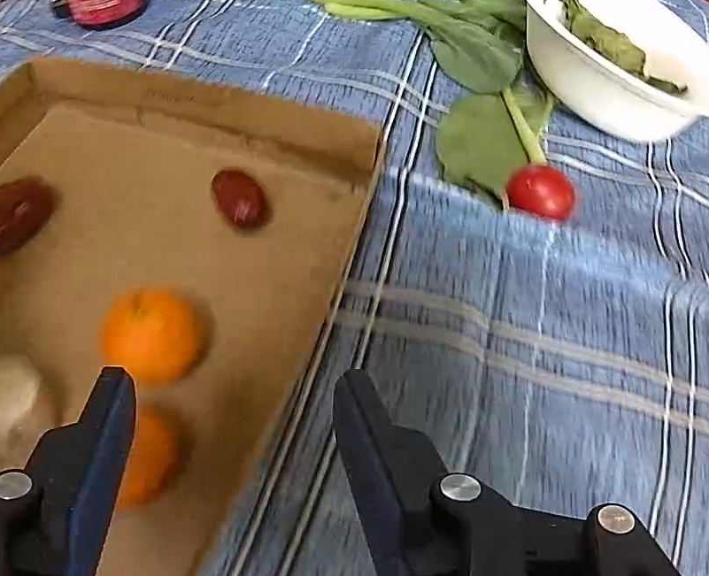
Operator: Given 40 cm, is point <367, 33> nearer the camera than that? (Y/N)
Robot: Y
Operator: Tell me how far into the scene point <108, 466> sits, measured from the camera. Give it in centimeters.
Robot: 8.5 cm from the camera.
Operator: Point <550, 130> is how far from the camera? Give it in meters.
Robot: Estimated at 0.281 m.
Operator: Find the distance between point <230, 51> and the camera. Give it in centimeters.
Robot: Roughly 30.1 cm from the viewpoint.
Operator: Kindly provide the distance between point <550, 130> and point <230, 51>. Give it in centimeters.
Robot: Roughly 19.4 cm in a straight line.
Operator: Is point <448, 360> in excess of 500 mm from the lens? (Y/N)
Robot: N
